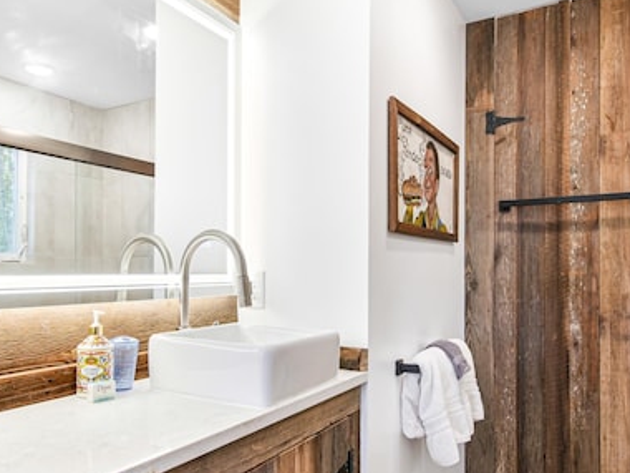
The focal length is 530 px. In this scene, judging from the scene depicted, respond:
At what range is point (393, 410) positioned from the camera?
177 cm

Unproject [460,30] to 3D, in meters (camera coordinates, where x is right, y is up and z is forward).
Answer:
(0.66, 0.95, 2.57)

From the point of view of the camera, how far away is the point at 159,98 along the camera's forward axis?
160cm

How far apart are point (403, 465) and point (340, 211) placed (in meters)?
0.92

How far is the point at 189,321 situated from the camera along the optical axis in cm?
158

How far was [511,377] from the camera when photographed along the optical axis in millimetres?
2427

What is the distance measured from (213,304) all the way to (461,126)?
59.5 inches

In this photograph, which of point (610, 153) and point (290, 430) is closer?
point (290, 430)

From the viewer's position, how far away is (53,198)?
1.27 metres

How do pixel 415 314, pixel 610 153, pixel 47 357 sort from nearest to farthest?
1. pixel 47 357
2. pixel 415 314
3. pixel 610 153

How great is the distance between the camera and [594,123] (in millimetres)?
2355

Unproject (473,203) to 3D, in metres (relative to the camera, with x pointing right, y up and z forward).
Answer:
(0.73, 0.15, 2.56)

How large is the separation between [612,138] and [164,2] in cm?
185

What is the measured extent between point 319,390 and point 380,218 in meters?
0.59

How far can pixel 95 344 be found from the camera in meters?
1.16

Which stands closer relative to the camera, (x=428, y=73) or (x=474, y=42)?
(x=428, y=73)

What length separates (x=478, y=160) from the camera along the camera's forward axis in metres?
2.56

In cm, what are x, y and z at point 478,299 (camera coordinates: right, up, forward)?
(75, -30, 253)

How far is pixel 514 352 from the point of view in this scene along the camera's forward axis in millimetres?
2427

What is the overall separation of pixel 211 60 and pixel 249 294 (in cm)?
85

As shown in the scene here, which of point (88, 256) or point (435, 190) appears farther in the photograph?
point (435, 190)

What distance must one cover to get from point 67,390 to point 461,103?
2104 millimetres

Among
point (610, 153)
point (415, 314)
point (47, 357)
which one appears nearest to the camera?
point (47, 357)
